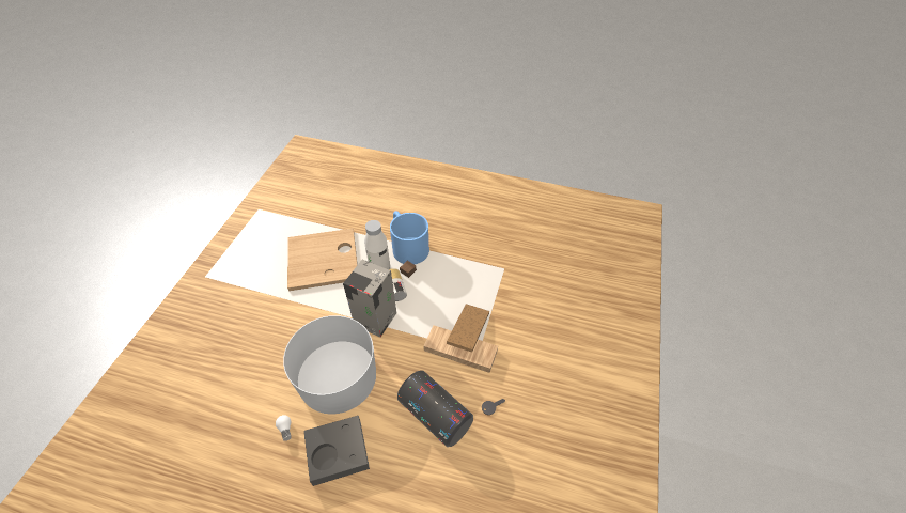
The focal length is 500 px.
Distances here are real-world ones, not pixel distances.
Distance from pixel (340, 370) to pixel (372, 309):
13 centimeters
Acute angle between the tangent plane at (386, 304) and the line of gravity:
0 deg
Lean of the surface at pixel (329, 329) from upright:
3 deg
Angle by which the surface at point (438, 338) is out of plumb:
90 deg
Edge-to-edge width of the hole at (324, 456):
4 centimeters
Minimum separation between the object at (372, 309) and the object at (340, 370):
3 centimeters
